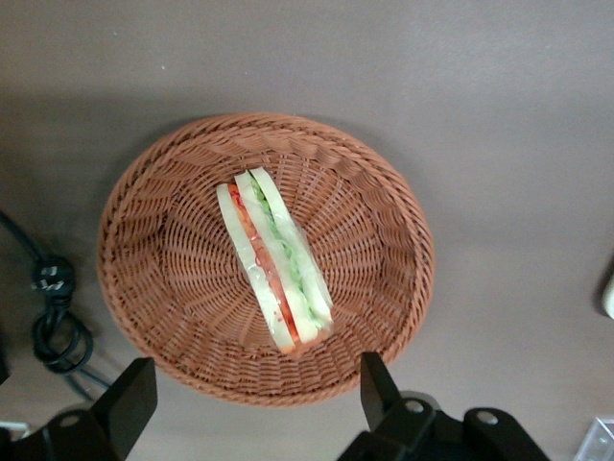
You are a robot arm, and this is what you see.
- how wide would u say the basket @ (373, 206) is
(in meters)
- roughly 0.288 meters
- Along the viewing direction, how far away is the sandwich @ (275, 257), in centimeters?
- roughly 28.1 centimeters
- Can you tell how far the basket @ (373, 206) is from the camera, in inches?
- roughly 13.2 inches
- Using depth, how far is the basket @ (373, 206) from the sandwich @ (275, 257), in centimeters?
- roughly 10.8 centimeters
